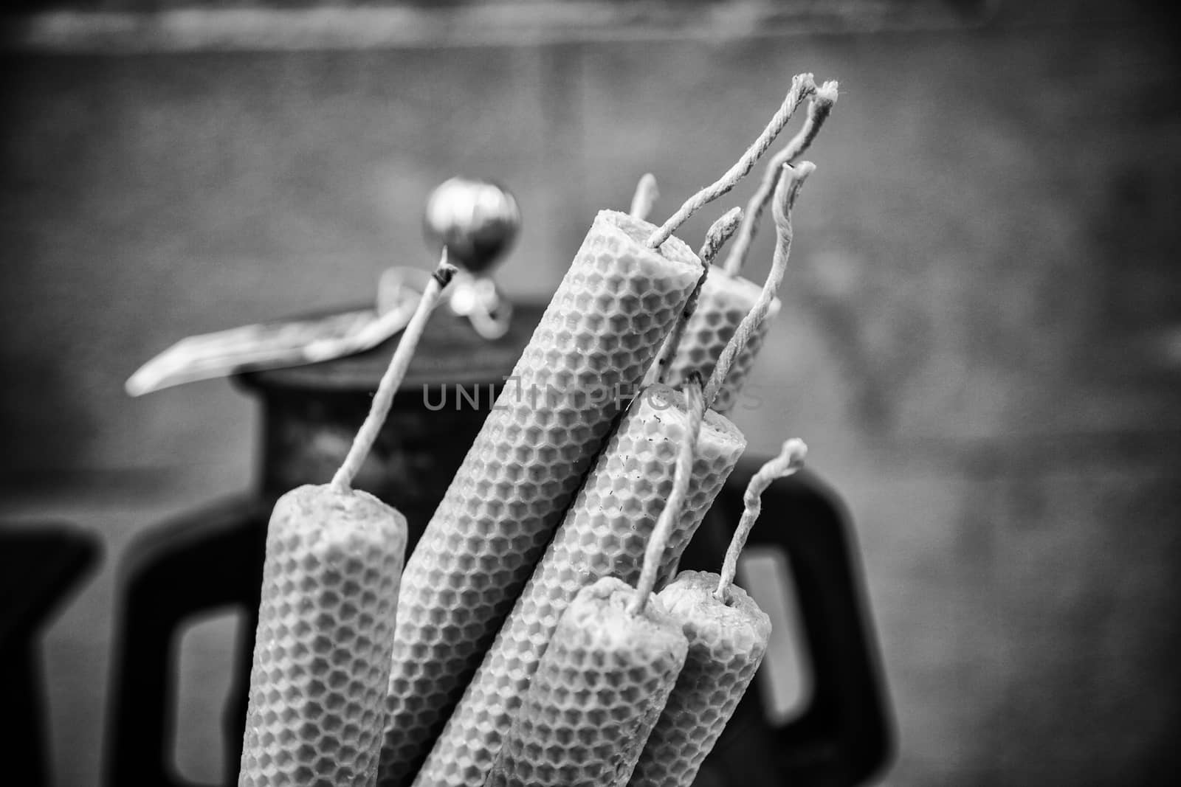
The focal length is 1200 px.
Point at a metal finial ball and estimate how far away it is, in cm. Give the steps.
Location: (472, 220)
Opposite edges: (431, 192), (508, 247)
Apparent size = sqrt((508 - 431)^2 + (247 - 192)^2) = 95 px
Actual size ≈ 3.1 cm
Depth = focal length * actual size / apparent size = 1200 * 3.1 / 95 = 39.2 cm
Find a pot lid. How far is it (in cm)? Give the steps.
Location: (428, 365)
Opposite edges: (246, 386), (531, 334)
Apparent size = sqrt((531 - 246)^2 + (386 - 334)^2) = 290 px
Actual size ≈ 8.5 cm
Depth = focal length * actual size / apparent size = 1200 * 8.5 / 290 = 35.2 cm
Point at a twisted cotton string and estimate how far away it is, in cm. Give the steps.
Location: (773, 275)
Opposite edges: (710, 405), (807, 161)
Apparent size = sqrt((807 - 710)^2 + (405 - 161)^2) = 263 px
Actual size ≈ 5.3 cm
Depth = focal length * actual size / apparent size = 1200 * 5.3 / 263 = 24.2 cm
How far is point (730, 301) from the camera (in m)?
0.28
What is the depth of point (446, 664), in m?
0.27
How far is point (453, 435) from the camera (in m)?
0.35
